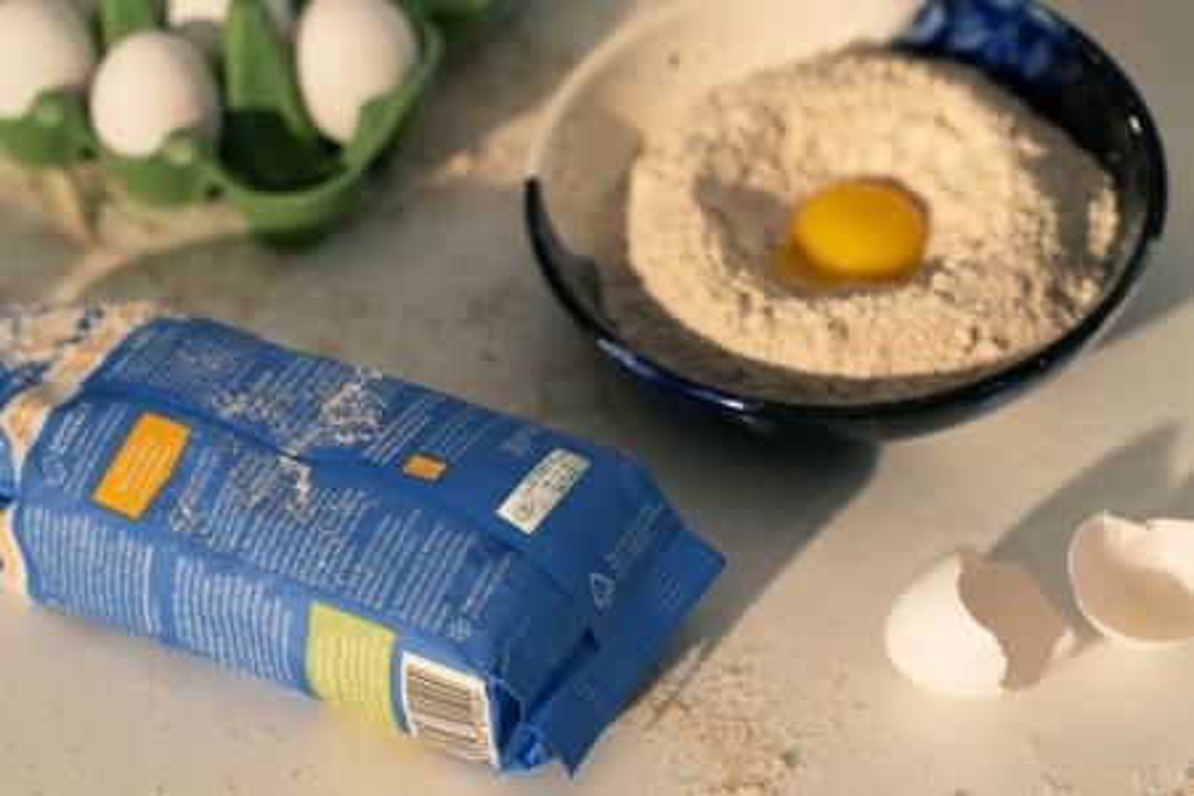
Q1. What's the 3D distance the barcode label near (447, 709) to the egg yolk near (855, 234)?
A) 28.0 cm B) 13.2 cm C) 19.2 cm D) 9.1 cm
A1. C

Q2. depth of the point at (1187, 266) relative to the barcode label near (447, 709), how much more
A) 3.9 cm B) 12.8 cm C) 7.0 cm D) 23.2 cm
A2. B

Q3. Now find how far the cracked eggshell near (975, 630) is from the flour in bowl near (829, 139).
A) 3.9 cm B) 18.6 cm C) 8.5 cm
A3. B

Q4. In this picture, how far from the camera is the flour in bowl near (829, 139)?
A) 35.8 cm B) 76.6 cm
A4. B

Q5. Estimate how far from the lens the yellow label on bag near (351, 662) is.
A) 111.3 cm B) 196.1 cm C) 345.3 cm D) 63.2 cm
A5. D

Q6. What is the depth value of the egg yolk near (855, 234)?
A) 39.7 cm B) 73.0 cm C) 247.1 cm D) 134.3 cm
A6. B

Q7. What's the depth of the point at (717, 131) in this frame?
A) 76.2 cm B) 161.9 cm
A7. A

